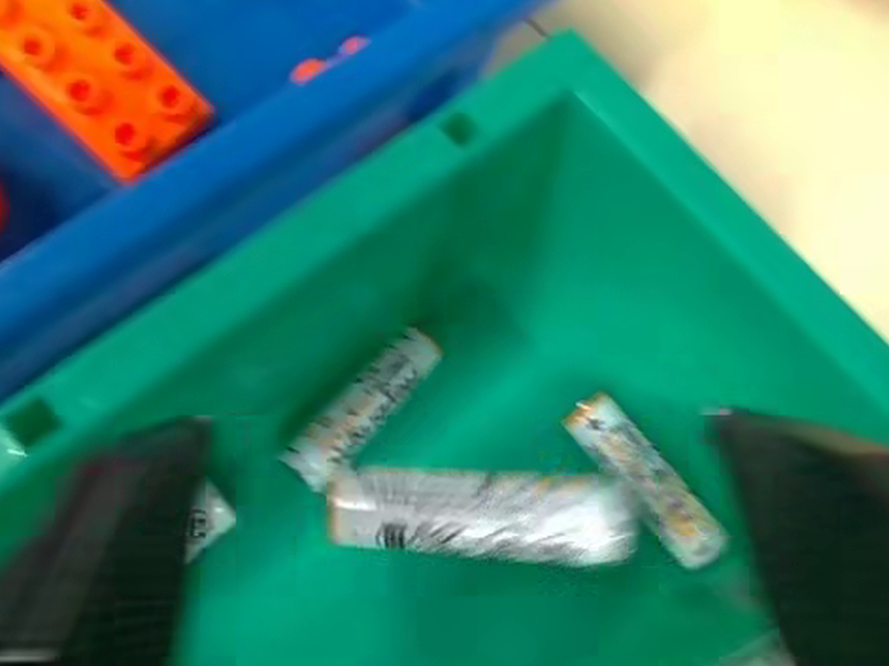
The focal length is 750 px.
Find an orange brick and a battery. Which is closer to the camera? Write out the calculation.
Orange brick: at (27, 16), depth ≈ 19.3 cm
Battery: at (572, 521), depth ≈ 15.2 cm
Compare the depths: 15.2 < 19.3
Closer to the camera: battery
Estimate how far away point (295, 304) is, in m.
0.131
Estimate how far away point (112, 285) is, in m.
0.139
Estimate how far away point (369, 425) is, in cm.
18.8
